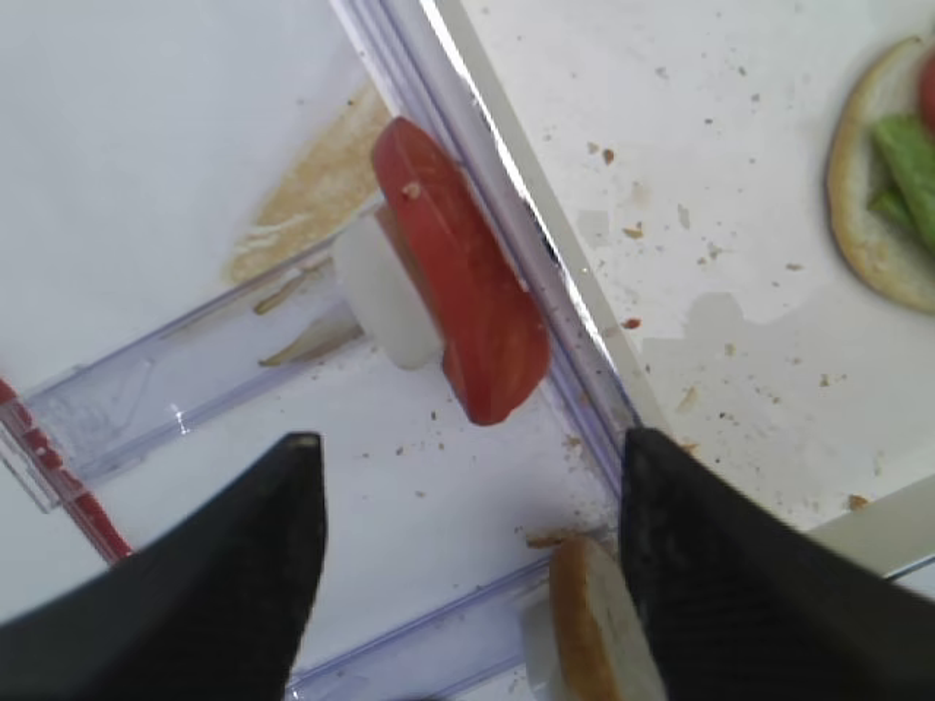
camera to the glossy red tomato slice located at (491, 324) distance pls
17.9 centimeters
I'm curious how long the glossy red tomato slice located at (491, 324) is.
8.2 centimeters
